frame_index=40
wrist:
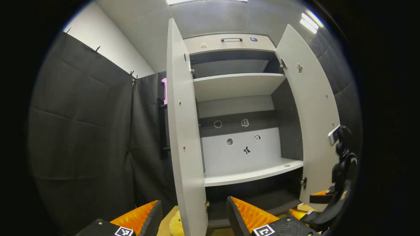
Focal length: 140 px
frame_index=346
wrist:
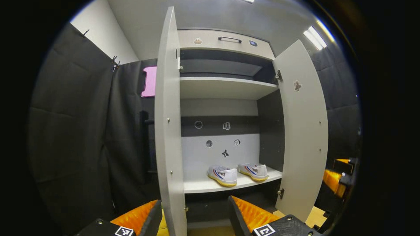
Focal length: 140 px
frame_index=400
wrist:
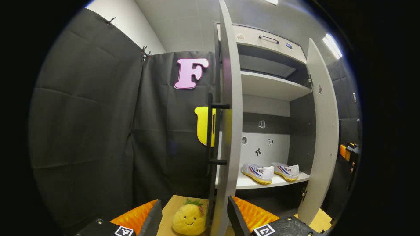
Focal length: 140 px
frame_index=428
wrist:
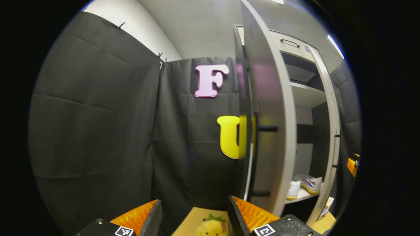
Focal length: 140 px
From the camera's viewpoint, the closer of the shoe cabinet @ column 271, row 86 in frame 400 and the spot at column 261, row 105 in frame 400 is the shoe cabinet @ column 271, row 86 in frame 400.
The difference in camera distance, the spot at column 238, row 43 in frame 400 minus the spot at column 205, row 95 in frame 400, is -63.4 cm.
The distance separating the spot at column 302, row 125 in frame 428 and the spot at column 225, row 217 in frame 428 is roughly 67.6 cm.
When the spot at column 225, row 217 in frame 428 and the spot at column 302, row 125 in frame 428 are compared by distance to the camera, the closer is the spot at column 225, row 217 in frame 428.
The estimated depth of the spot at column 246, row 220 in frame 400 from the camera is 8.5 cm.
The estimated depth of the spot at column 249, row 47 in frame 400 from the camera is 52.1 cm.
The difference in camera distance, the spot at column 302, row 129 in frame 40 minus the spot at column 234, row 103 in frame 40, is -27.9 cm.
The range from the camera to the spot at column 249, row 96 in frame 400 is 73.6 cm.
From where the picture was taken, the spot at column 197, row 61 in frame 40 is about 63.7 cm away.
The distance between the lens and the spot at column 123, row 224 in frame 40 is 6.6 cm.
